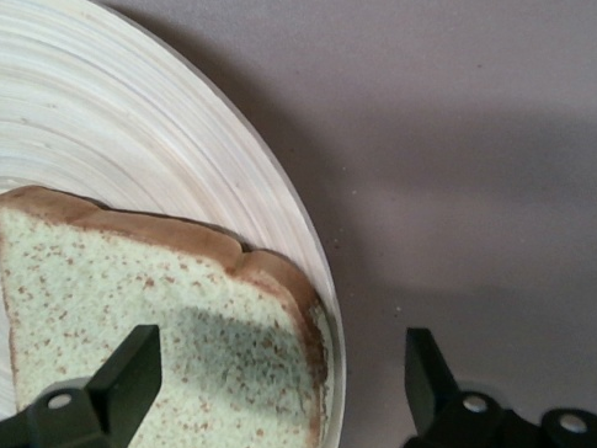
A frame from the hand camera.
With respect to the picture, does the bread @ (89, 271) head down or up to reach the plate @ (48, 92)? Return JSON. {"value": "up"}
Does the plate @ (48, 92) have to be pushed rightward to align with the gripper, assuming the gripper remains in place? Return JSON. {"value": true}
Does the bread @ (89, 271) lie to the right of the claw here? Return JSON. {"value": false}
